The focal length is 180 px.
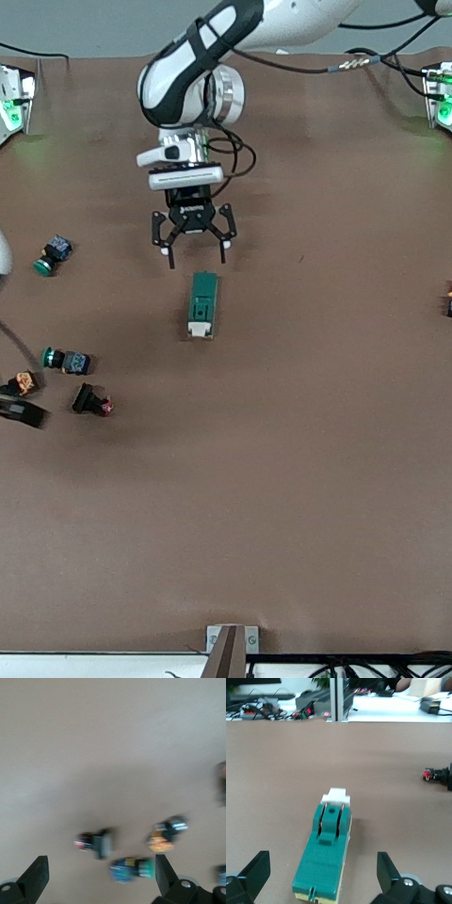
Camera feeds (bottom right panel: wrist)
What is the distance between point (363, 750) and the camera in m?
0.479

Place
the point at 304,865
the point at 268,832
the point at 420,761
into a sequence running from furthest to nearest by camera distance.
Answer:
the point at 420,761 → the point at 268,832 → the point at 304,865

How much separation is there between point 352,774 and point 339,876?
0.240m

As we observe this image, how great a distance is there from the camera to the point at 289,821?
278 mm

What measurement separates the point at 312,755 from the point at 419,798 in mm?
271

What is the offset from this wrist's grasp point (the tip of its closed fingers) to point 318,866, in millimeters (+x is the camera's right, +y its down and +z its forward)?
(-7, 13, 22)

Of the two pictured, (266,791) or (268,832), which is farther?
(266,791)

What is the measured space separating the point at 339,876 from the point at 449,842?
161mm

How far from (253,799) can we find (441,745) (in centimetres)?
48.6

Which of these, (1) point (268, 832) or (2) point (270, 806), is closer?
(1) point (268, 832)

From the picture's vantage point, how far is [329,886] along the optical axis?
169mm

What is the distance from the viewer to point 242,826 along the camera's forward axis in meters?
0.270

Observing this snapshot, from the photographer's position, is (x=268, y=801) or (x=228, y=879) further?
(x=268, y=801)

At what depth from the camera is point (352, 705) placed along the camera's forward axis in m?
0.868

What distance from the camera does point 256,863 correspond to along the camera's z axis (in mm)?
126

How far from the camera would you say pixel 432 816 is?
28.5 cm

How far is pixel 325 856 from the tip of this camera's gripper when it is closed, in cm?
3.1

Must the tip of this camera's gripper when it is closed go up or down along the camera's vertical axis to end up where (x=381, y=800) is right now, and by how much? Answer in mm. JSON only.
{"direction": "up", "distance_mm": 47}

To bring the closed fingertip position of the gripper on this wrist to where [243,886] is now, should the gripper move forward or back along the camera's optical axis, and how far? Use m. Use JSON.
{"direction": "back", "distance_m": 0.055}

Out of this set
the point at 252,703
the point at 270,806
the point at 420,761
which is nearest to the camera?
the point at 270,806

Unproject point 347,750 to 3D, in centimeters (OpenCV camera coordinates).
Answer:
(2.1, -10.7, 48.4)

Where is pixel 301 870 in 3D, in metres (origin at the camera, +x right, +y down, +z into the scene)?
(-0.038, 0.080, 0.182)

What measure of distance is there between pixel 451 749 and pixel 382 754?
7.12 inches

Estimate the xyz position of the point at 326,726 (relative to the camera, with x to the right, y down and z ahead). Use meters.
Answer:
(-0.044, -0.229, 0.647)

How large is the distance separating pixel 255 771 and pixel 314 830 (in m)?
0.256

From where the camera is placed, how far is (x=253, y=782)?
0.365 m

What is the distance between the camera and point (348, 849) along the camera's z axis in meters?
0.237
